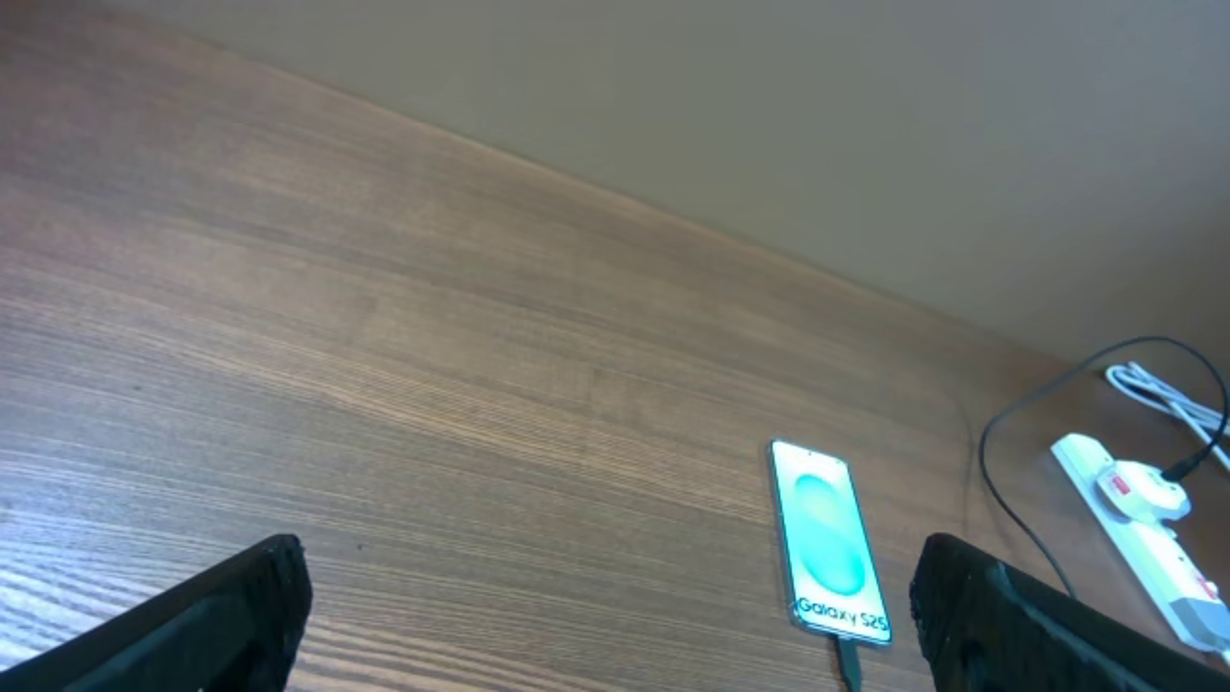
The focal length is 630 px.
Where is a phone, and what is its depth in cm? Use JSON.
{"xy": [838, 608], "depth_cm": 38.8}
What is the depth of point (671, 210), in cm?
69.7
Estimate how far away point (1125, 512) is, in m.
0.55
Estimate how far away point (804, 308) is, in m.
0.66
